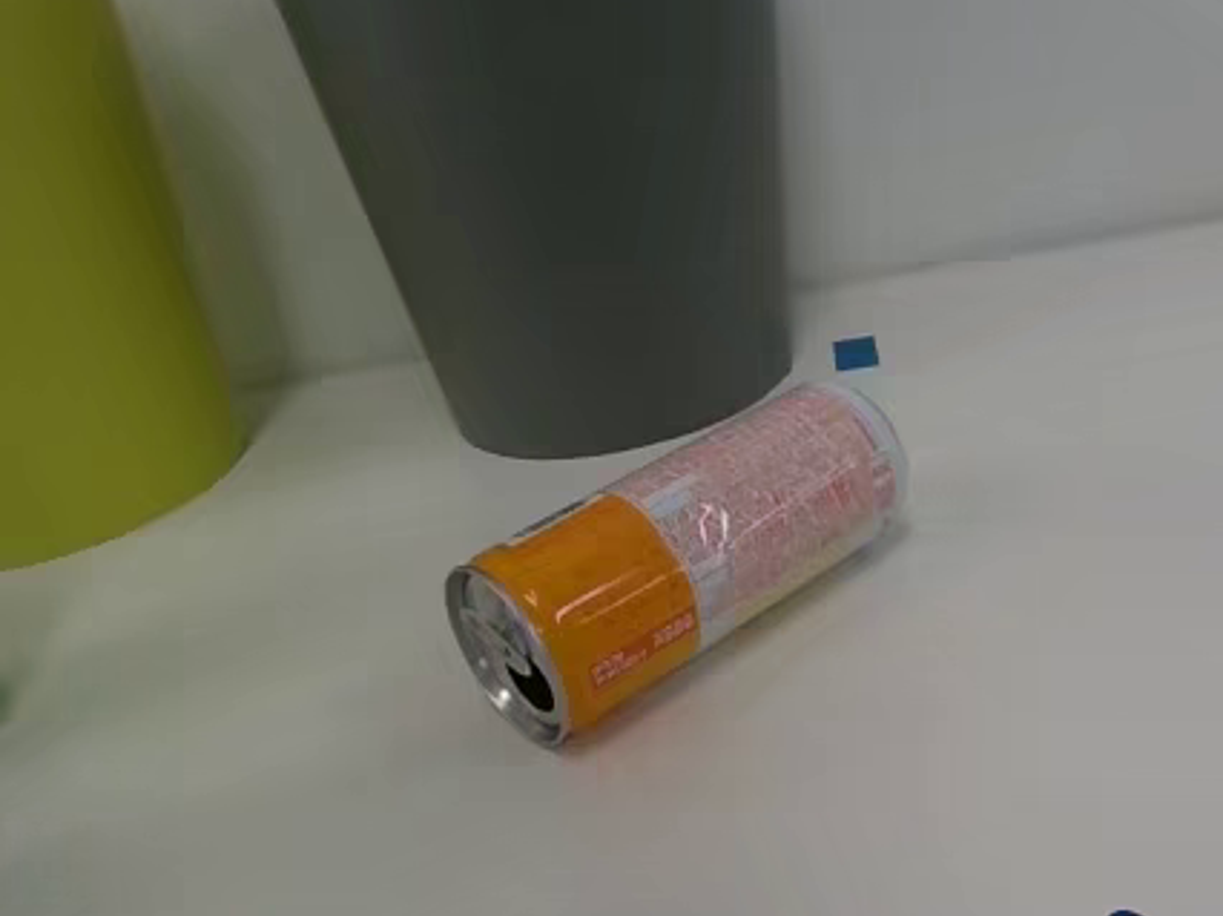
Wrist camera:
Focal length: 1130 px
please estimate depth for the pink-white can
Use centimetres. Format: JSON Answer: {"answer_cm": 29.0}
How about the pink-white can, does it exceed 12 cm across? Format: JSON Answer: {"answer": false}
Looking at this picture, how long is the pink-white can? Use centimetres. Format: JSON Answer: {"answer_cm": 13.6}
